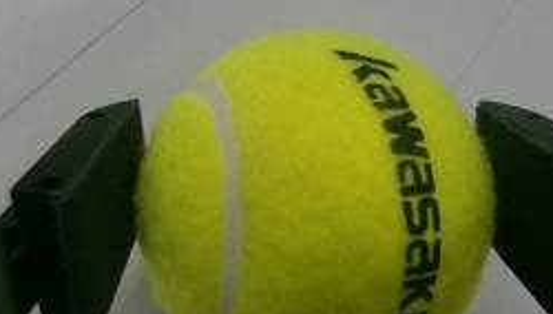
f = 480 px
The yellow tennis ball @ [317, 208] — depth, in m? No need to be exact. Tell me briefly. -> The yellow tennis ball @ [317, 208] sits 0.07 m from the camera.
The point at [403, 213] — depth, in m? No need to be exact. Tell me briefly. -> The point at [403, 213] sits 0.08 m from the camera.
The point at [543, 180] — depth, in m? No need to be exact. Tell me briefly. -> The point at [543, 180] sits 0.09 m from the camera.
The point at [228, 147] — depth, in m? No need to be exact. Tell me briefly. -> The point at [228, 147] sits 0.08 m from the camera.
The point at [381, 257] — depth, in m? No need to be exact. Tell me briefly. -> The point at [381, 257] sits 0.07 m from the camera.
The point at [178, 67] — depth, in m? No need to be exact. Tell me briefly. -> The point at [178, 67] sits 0.14 m from the camera.
